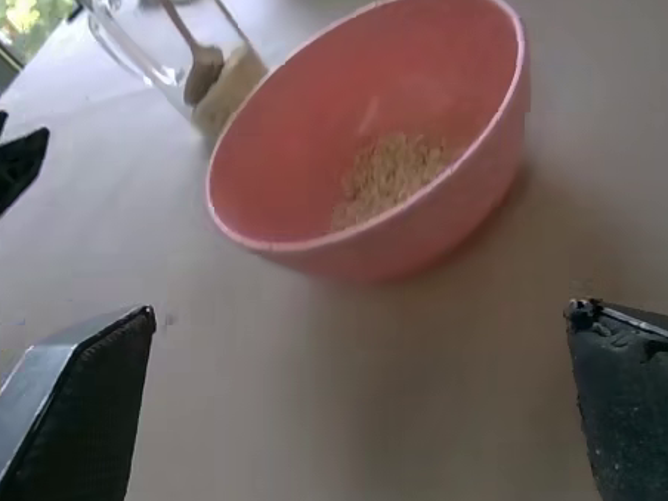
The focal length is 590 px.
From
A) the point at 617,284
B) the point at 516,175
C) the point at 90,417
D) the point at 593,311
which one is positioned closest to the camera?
the point at 90,417

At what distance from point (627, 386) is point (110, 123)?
1.601 ft

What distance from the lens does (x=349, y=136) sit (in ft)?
0.873

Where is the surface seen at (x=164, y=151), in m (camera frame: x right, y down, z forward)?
(-0.119, -0.069, 0.409)

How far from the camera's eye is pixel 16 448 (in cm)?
5.7

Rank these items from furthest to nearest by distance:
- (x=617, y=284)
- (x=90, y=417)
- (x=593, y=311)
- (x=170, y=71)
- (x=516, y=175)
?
(x=170, y=71) > (x=516, y=175) > (x=617, y=284) > (x=593, y=311) > (x=90, y=417)

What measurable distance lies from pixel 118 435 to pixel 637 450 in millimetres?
70

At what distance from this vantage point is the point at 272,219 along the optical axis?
25.8cm

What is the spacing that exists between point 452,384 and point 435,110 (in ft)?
0.362

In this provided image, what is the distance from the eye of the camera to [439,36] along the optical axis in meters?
0.228

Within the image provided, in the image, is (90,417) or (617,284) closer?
(90,417)

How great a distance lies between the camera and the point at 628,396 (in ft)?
0.266

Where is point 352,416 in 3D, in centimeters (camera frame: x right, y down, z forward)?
(0.7, 5.9, 20.5)

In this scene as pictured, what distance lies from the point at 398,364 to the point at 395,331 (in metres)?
0.014

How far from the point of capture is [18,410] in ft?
0.204

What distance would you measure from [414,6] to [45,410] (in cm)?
21.0

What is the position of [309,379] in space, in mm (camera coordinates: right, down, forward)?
(-9, 50, 224)

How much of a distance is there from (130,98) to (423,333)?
1.292 ft

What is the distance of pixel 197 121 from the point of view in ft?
1.217

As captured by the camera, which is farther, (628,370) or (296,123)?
(296,123)

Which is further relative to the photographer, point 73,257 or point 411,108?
point 73,257

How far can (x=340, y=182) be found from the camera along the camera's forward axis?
0.266 m

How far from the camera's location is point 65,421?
0.064 m
